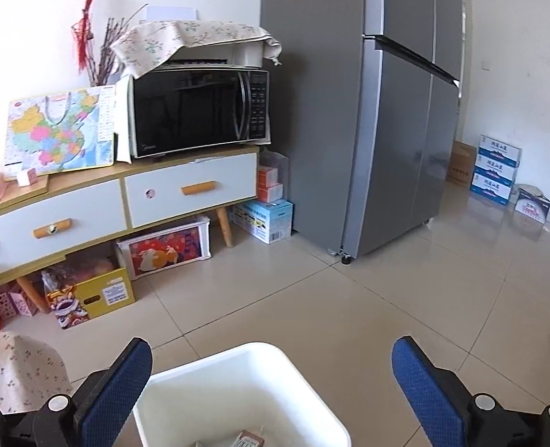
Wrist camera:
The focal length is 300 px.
- nearest pick (the point at (x=229, y=210), the point at (x=374, y=236)): The point at (x=374, y=236)
- depth to the point at (x=230, y=14): 103.8cm
- depth to the point at (x=275, y=168): 119.3cm
- the point at (x=234, y=282) z distance from camera: 97.1cm
- Distance (the point at (x=374, y=236), the point at (x=229, y=210)): 66.0cm
- the point at (x=245, y=287) camera distance: 95.4cm
- the point at (x=300, y=119) distance to camera: 108.3cm
- line length the point at (x=275, y=168) to the point at (x=234, y=282): 49.6cm
